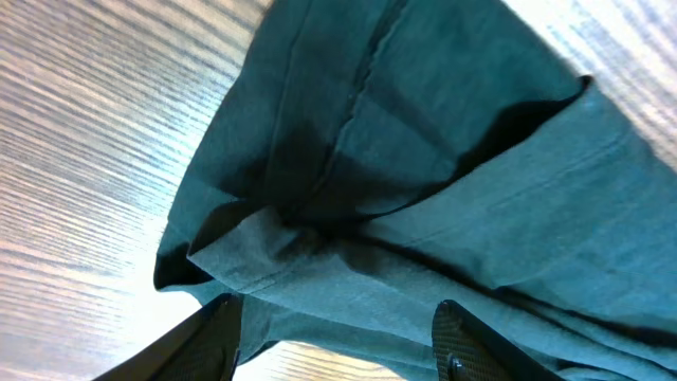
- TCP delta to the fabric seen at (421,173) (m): right by 0.034, up by 0.018 and forward by 0.056
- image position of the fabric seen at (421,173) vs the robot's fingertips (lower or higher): higher
